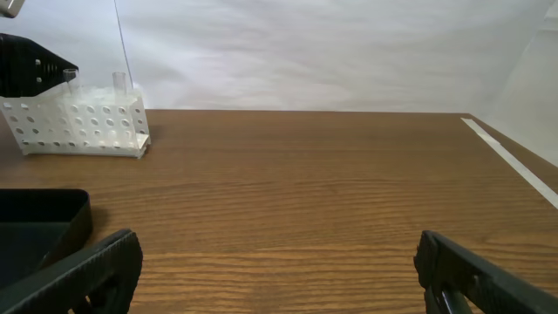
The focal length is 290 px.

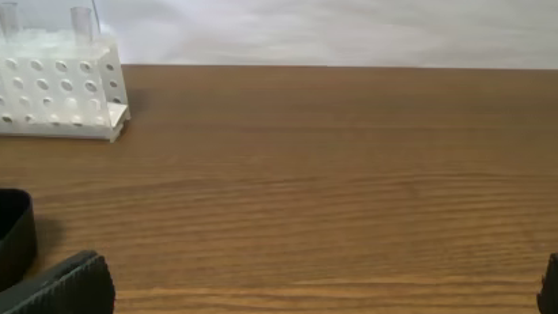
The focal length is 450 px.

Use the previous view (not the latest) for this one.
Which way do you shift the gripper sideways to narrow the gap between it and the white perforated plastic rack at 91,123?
left

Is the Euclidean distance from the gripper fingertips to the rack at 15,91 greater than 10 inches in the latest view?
yes

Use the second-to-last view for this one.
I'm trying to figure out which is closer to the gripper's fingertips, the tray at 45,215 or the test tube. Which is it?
the tray

